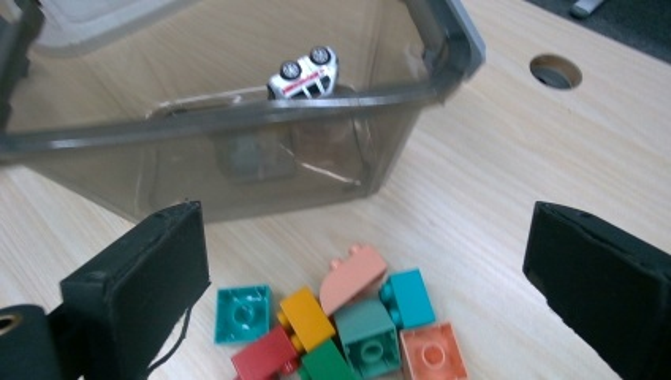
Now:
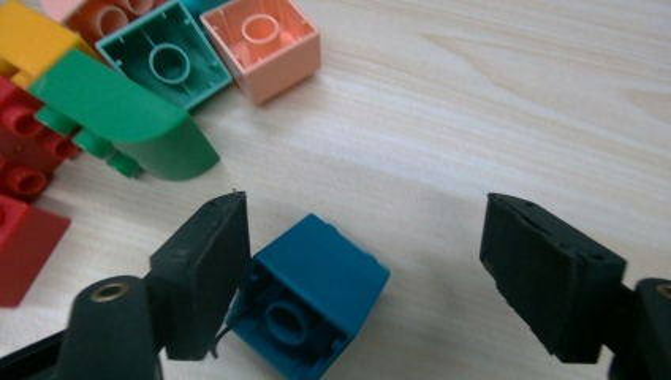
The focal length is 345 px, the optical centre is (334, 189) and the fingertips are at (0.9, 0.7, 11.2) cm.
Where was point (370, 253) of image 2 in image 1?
out of view
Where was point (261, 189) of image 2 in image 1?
out of view
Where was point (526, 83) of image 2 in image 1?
out of view
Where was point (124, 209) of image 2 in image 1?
out of view
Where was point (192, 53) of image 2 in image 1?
[385, 357]
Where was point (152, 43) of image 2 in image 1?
[369, 340]
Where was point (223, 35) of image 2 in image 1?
[410, 352]
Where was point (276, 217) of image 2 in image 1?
out of view
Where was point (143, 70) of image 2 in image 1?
[357, 354]
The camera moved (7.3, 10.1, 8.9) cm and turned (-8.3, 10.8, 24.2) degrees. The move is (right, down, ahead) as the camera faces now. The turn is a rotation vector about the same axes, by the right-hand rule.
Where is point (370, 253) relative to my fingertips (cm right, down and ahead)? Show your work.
Match in image 1: out of view, so can't triangulate
Estimated depth ≈ 11.9 cm
Right of the camera = (x − centre x) × depth ÷ focal length = (370 − 334) × 11.9 ÷ 345 = 1.2 cm
Down from the camera = (y − centre y) × depth ÷ focal length = (253 − 189) × 11.9 ÷ 345 = 2.2 cm
From the fingertips = (right, down, depth) − fingertips = (1.2, 2.2, 11.9) − (0.9, 0.7, 11.2) = (0.3, 1.5, 0.7) cm
Would the fingertips close on that exact spot? maybe
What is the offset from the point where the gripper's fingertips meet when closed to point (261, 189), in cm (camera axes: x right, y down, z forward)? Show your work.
Match in image 1: out of view, so can't triangulate
Estimated depth ≈ 12.7 cm
Right of the camera = (x − centre x) × depth ÷ focal length = (261 − 334) × 12.7 ÷ 345 = -2.7 cm
Down from the camera = (y − centre y) × depth ÷ focal length = (189 − 189) × 12.7 ÷ 345 = 0.0 cm
From the fingertips = (right, down, depth) − fingertips = (-2.7, 0.0, 12.7) − (0.9, 0.7, 11.2) = (-3.6, -0.7, 1.5) cm
Would the fingertips close on that exact spot? no
